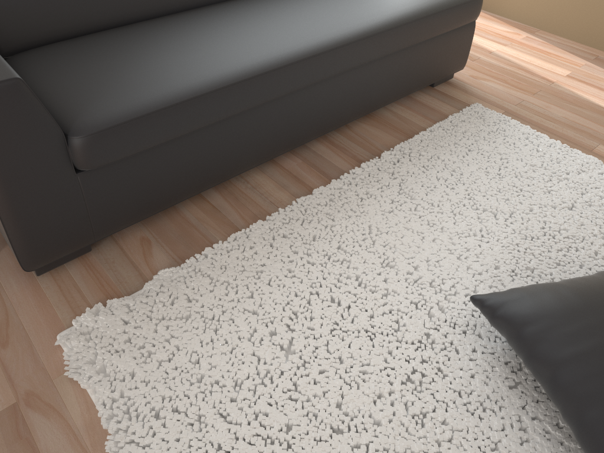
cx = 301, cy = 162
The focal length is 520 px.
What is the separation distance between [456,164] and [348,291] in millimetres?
802

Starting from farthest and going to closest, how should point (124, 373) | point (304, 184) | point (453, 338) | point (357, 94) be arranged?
1. point (357, 94)
2. point (304, 184)
3. point (453, 338)
4. point (124, 373)

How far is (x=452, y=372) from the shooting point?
1339mm

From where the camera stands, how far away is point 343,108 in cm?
214

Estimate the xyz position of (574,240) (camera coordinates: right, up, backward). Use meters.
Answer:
(0.92, -0.26, -1.74)

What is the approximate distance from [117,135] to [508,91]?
1994 mm

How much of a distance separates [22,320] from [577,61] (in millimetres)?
2977

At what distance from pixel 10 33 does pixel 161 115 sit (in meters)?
0.63

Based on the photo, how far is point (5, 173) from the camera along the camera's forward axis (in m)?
1.31

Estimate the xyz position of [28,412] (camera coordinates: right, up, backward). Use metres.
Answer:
(-0.66, -0.60, -1.24)

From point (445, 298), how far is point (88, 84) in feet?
4.07

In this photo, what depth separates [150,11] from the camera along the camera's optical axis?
6.44ft

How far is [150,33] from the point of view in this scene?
187 centimetres

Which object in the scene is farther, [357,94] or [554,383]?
[357,94]

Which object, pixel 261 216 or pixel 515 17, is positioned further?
pixel 515 17

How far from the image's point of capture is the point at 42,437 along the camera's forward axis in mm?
1198

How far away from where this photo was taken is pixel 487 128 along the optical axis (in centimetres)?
229

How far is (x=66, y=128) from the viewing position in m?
1.40

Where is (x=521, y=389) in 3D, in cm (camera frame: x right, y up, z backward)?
(55, -57, -130)

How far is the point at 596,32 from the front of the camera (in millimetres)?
3085

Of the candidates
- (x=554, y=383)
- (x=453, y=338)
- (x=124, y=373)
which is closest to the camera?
(x=554, y=383)

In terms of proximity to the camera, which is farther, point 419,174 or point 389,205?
point 419,174

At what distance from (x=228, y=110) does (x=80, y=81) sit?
0.45 metres
